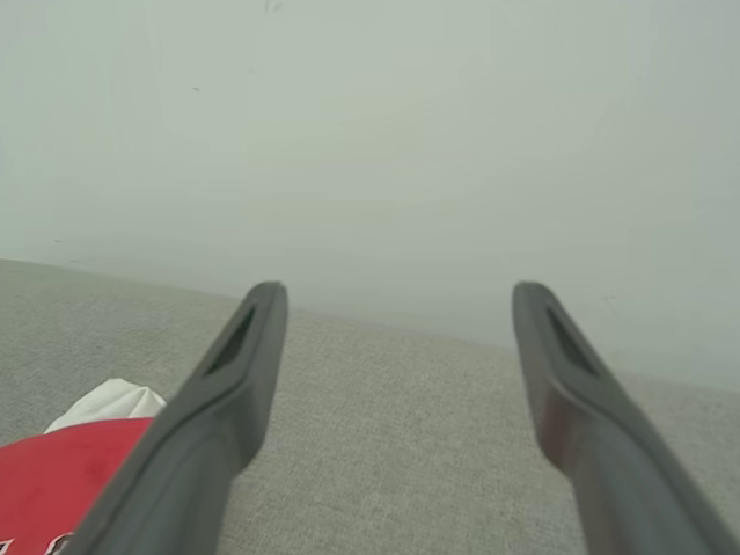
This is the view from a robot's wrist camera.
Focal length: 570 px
Input: Straight-line distance, the spot at x=456, y=174 to the spot at x=332, y=100, in centimeters?
Output: 15.4
Input: How far away from the viewer does the spot at x=649, y=454 sit, in centimeters?
Output: 6.9
Input: nearer the camera? the spot at x=550, y=111 or the spot at x=167, y=253
Output: spot at x=550, y=111
